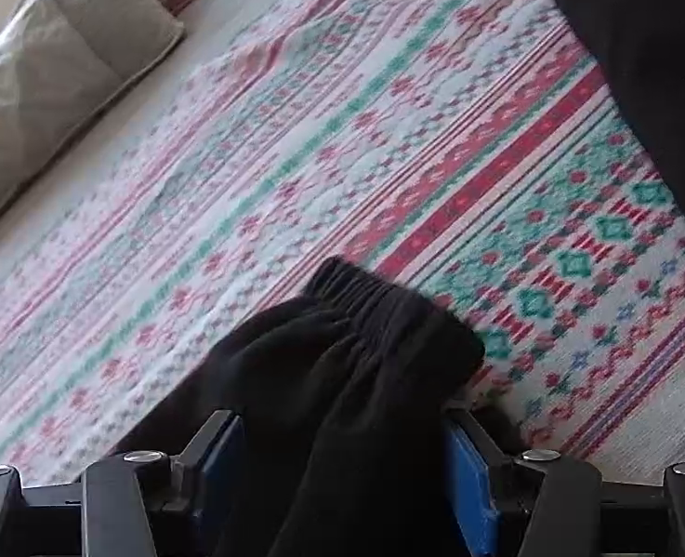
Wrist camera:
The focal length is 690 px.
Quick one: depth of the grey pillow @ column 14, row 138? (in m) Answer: Around 0.808 m.
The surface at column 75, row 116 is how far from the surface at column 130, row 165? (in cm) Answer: I'd say 26.2 cm.
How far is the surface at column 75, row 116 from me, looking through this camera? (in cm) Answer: Depth: 80.6 cm.
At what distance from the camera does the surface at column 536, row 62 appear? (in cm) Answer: That's 30.1 cm.
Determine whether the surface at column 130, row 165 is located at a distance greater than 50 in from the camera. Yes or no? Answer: No.
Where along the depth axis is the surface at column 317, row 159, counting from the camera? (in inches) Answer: I'd estimate 14.8 in.
